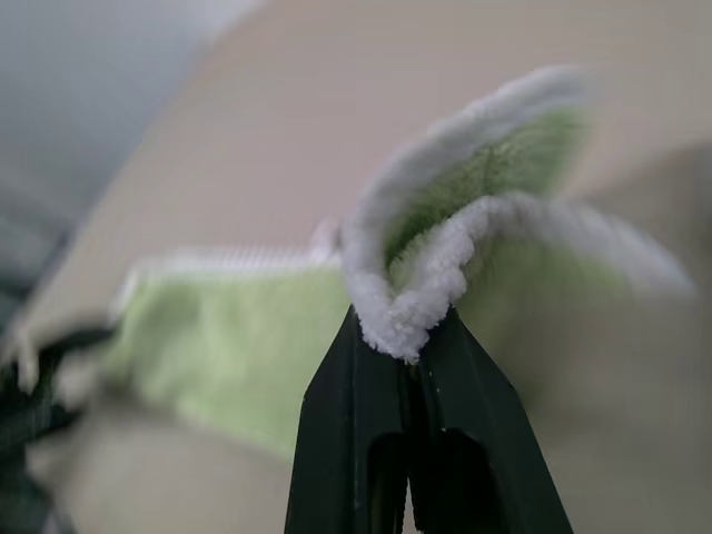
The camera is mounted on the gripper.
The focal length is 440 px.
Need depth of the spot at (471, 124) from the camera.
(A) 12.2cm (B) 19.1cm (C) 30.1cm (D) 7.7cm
(D) 7.7cm
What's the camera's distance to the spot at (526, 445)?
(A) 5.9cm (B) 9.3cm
(A) 5.9cm
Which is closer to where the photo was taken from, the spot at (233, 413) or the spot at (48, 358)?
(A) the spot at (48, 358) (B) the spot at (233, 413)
(B) the spot at (233, 413)
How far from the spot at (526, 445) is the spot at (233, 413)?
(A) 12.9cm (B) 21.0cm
(B) 21.0cm
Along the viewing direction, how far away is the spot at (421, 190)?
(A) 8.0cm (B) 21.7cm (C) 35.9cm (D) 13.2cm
(A) 8.0cm
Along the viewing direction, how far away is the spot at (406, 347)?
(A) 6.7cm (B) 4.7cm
(A) 6.7cm
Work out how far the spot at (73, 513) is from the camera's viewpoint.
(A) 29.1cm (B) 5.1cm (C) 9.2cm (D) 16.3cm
(A) 29.1cm
